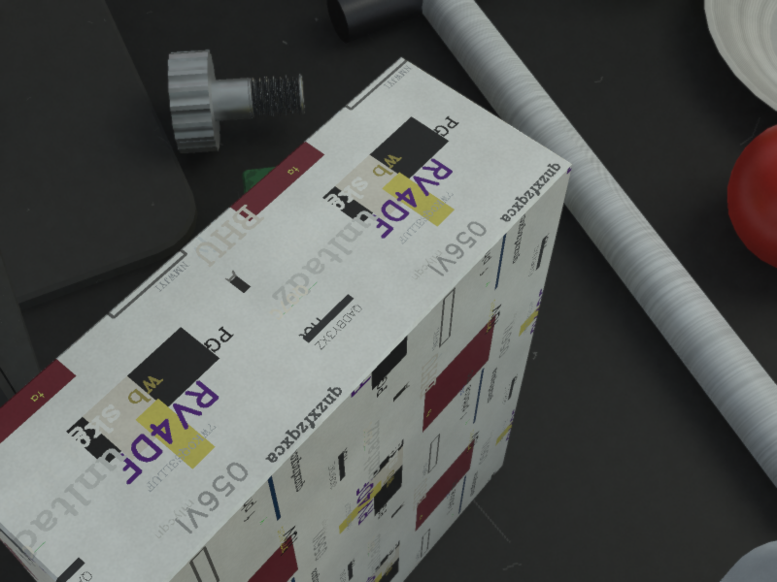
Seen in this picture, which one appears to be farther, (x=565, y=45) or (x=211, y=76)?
(x=565, y=45)

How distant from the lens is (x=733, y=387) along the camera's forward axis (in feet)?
1.49

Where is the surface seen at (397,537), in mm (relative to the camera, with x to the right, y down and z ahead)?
(3, 85, 381)

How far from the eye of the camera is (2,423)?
9.80 inches

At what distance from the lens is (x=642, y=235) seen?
0.49 m

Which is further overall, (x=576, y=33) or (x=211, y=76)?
(x=576, y=33)

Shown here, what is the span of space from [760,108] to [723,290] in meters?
0.12

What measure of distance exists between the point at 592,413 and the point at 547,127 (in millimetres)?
140

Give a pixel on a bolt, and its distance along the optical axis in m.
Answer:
(219, 100), 0.524 m

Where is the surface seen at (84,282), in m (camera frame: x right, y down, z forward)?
(-0.137, -0.004, 0.500)

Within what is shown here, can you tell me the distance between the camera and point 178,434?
0.813 ft

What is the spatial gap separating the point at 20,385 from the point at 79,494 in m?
0.06

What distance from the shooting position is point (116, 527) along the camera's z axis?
0.24 metres

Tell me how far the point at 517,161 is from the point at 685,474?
221 mm

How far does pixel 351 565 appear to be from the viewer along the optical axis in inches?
13.78

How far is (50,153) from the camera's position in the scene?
0.53 metres

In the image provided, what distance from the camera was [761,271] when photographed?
0.51 m

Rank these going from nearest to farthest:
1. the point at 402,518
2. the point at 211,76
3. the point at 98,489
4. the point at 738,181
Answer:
the point at 98,489 < the point at 402,518 < the point at 738,181 < the point at 211,76
